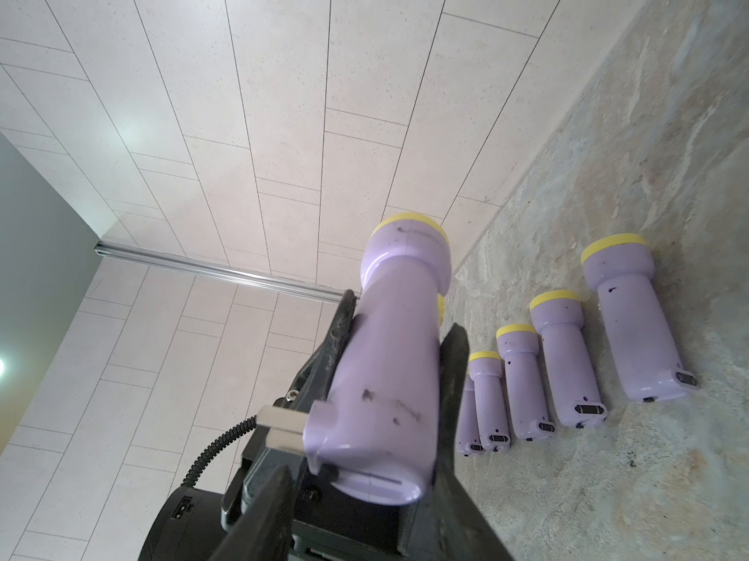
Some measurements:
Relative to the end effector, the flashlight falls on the right.
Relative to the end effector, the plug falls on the left.
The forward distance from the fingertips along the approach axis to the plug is 2.4 centimetres.
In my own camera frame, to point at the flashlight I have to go up.
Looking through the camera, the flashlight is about 11.5 centimetres away.
